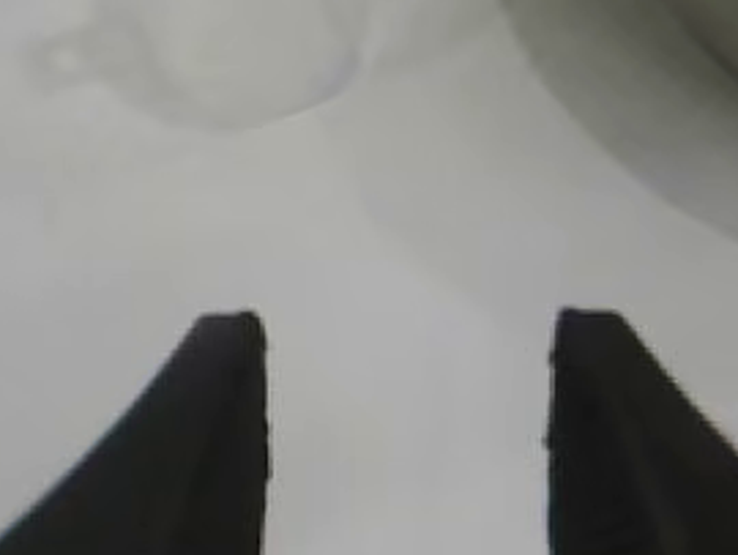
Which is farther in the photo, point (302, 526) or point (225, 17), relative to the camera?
point (225, 17)

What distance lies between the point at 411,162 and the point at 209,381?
0.764 ft

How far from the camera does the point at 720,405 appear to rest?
1.011ft

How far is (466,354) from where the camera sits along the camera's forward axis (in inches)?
12.37

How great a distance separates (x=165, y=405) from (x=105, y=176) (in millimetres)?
239

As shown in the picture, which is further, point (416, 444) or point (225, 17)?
point (225, 17)

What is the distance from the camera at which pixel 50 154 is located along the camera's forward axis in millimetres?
338

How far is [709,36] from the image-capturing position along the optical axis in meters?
0.31

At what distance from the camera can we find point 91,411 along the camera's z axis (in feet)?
1.02

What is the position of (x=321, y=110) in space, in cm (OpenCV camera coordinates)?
(-1.2, -4.1, 34.2)

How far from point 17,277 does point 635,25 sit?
162 millimetres

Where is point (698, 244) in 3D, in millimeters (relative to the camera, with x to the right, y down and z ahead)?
(76, -8, 325)

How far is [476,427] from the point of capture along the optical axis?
0.31 metres

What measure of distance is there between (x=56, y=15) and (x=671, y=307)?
0.17 metres

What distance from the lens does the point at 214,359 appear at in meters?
0.11

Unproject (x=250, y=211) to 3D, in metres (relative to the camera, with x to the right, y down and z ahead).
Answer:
(-0.028, -0.015, 0.330)

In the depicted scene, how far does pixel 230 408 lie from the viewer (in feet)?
0.34

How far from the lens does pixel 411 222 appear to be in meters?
0.33

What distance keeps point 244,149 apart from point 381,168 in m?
0.03

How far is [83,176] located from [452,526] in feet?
0.39
